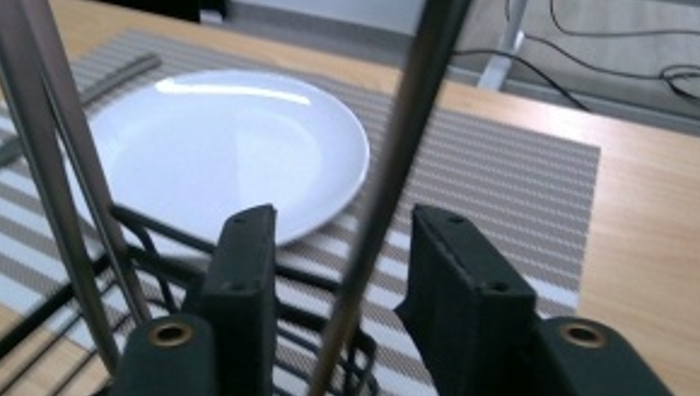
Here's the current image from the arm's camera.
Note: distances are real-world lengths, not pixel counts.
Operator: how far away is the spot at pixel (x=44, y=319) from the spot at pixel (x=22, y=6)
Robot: 76 mm
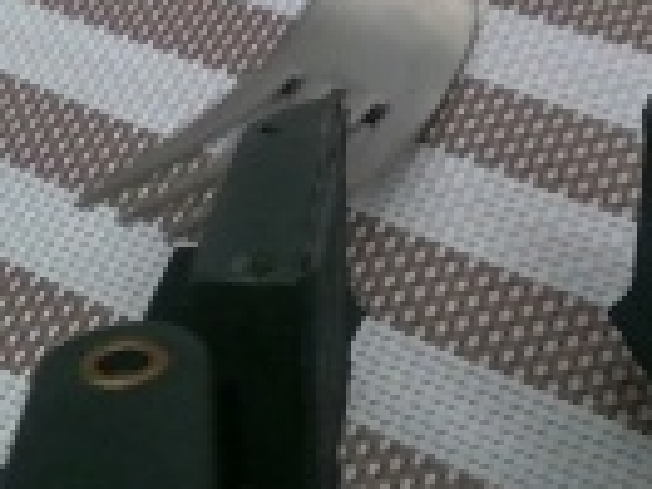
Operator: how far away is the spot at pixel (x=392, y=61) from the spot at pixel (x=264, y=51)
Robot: 17 mm
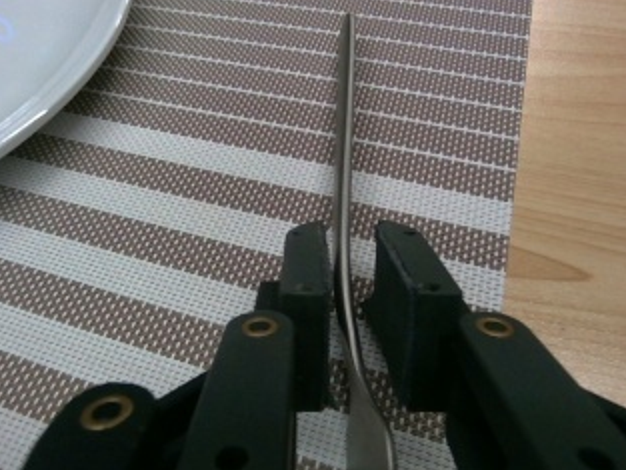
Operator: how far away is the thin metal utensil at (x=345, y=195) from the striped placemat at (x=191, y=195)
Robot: 47 mm
